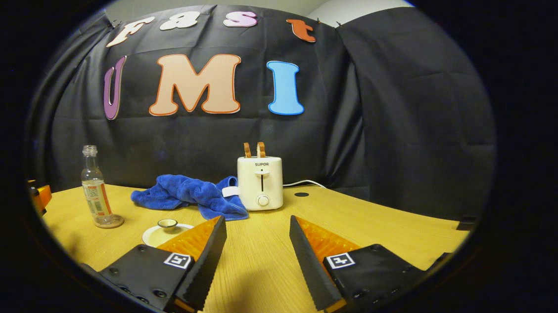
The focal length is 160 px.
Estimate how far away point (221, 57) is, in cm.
60.3
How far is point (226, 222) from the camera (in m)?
0.37
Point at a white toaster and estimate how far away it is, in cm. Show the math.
Pixel: (259, 181)
Endpoints: (238, 184), (282, 182)
Size in pixels = √((282 − 238)² + (184 − 182)²) = 44 px
True size ≈ 12.8 cm
Distance = focal length × true size / size in pixels = 160 × 12.8 / 44 = 46.5 cm
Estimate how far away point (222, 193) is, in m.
0.46
